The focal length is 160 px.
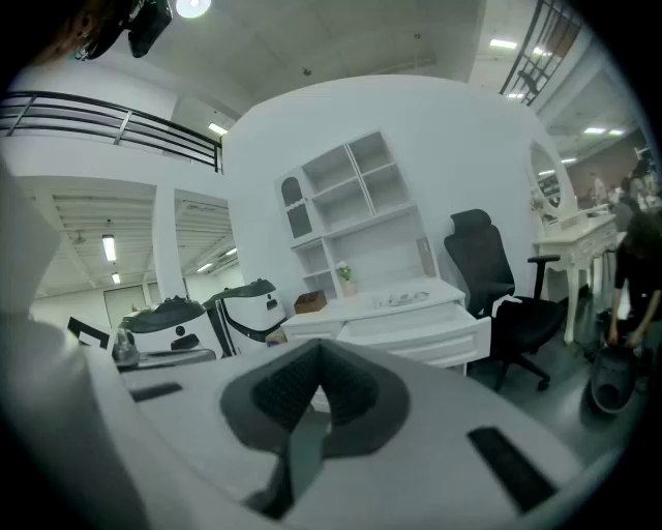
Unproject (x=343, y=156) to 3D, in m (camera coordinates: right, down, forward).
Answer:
(0.141, -0.884, 1.123)

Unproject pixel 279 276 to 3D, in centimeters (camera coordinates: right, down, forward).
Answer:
(-47.8, 12.1, 155.6)

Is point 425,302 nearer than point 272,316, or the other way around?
point 425,302

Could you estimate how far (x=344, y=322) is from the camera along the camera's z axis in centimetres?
78.5

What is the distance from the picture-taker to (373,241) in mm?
1228

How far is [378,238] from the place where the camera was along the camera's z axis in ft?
3.979

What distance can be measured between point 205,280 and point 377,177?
6601 mm

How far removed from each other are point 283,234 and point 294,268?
0.352 metres

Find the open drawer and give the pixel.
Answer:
(423, 332)

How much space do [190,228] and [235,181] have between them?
153.1cm

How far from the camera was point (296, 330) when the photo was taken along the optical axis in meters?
0.880

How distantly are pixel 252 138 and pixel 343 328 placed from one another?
233.3cm

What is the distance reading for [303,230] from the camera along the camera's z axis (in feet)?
3.861

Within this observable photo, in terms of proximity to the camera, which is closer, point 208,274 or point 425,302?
point 425,302

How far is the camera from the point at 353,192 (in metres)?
1.197

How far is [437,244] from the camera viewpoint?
3.330 ft

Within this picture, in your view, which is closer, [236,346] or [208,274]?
[236,346]

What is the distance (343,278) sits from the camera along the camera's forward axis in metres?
1.190
